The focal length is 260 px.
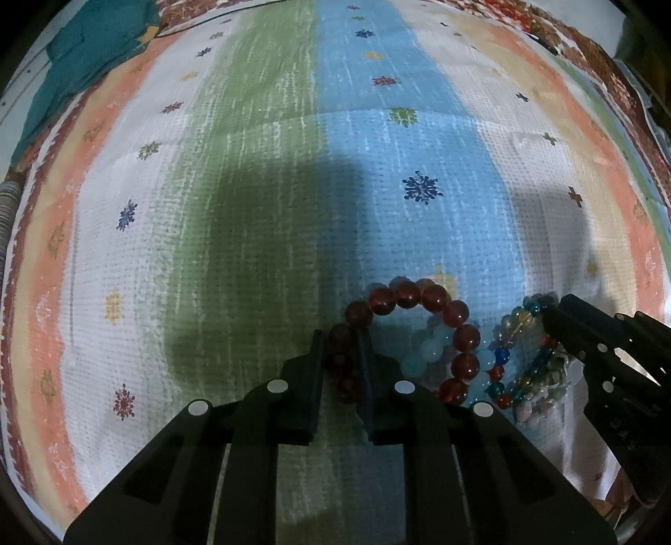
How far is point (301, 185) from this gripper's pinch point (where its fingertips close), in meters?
0.087

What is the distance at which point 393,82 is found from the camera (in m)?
0.162

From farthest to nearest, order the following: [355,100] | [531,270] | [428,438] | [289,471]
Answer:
[355,100] → [531,270] → [289,471] → [428,438]

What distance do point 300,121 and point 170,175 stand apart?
0.094 m

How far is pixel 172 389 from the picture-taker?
101mm

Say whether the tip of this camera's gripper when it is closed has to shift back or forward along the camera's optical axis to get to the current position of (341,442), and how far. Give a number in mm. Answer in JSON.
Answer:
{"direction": "back", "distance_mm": 30}

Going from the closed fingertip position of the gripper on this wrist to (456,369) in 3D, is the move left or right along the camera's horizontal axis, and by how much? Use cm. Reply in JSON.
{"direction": "right", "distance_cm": 5.3}

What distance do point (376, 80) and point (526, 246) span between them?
0.168 metres

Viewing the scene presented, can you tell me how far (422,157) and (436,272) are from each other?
2.90 inches

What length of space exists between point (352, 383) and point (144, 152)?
0.215 meters

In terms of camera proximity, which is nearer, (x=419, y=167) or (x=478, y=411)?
(x=478, y=411)

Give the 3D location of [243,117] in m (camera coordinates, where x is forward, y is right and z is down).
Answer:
(0.149, -0.069, -0.114)

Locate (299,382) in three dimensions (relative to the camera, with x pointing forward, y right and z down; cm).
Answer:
(8.0, -1.3, 3.5)

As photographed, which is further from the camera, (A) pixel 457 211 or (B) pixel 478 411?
(A) pixel 457 211

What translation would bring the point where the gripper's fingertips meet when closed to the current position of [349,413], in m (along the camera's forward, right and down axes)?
(-0.026, 0.004, 0.027)

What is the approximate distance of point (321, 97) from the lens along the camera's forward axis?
0.509ft

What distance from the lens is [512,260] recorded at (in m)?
0.125

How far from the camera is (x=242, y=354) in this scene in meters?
0.109

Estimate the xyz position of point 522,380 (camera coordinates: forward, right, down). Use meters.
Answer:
(0.110, 0.103, 0.058)

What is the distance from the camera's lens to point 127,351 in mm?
105

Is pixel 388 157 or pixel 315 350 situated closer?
pixel 315 350

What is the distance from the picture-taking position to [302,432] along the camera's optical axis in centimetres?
6.2

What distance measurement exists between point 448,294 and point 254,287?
3.71 inches

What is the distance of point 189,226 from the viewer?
0.125 metres

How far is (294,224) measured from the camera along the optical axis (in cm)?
12.8

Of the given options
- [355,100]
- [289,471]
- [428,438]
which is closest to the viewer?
[428,438]

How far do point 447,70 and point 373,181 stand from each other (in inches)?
6.76
